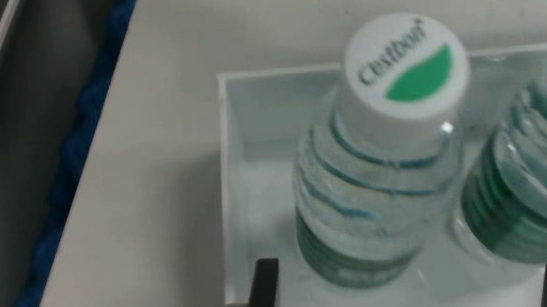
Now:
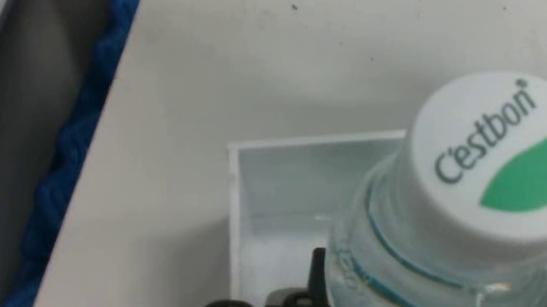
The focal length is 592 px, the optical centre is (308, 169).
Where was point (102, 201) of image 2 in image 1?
[119, 136]
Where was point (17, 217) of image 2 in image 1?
[44, 172]
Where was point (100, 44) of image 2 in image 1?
[113, 14]
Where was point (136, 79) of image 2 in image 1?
[143, 35]
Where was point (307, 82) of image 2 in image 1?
[290, 34]
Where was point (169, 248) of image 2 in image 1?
[175, 173]
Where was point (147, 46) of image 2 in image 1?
[152, 7]
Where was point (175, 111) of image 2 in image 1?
[177, 61]
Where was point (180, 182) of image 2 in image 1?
[182, 120]
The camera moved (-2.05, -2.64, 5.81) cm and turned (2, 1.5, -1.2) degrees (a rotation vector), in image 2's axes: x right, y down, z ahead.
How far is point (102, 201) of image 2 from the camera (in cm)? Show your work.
Match in image 1: (119, 136)
Lens distortion: small
With the camera's turn undone = (119, 136) rotated by (-2, -1.5, 1.2) degrees = (103, 152)
Disparity in y = 152 − 201 = -49 px
Pixels from centre = 152 − 169 = -17 px
Depth = (focal length × move down − pixels from centre × move ahead) ÷ disparity = (592 × (-2.64) − (-17) × 5.81) ÷ (-49) = (-1562.88 − (-98.77)) ÷ (-49) = -1464.11 ÷ (-49) = 29.9 cm
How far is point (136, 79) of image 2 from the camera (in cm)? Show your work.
Match in image 1: (143, 35)
Lens distortion: small
With the camera's turn undone = (143, 35) rotated by (-2, -1.5, 1.2) degrees = (130, 52)
Disparity in y = 52 − 79 = -27 px
Pixels from centre = 52 − 169 = -117 px
Depth = (focal length × move down − pixels from centre × move ahead) ÷ disparity = (592 × (-2.64) − (-117) × 5.81) ÷ (-27) = (-1562.88 − (-679.77)) ÷ (-27) = -883.11 ÷ (-27) = 32.7 cm
